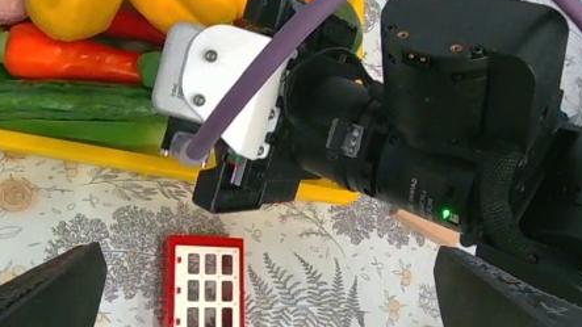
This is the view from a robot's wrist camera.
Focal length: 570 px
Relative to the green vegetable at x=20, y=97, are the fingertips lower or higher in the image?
lower
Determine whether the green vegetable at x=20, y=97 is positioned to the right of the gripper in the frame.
no
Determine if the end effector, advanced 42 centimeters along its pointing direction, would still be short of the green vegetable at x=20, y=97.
no
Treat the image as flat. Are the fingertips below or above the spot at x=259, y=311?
above
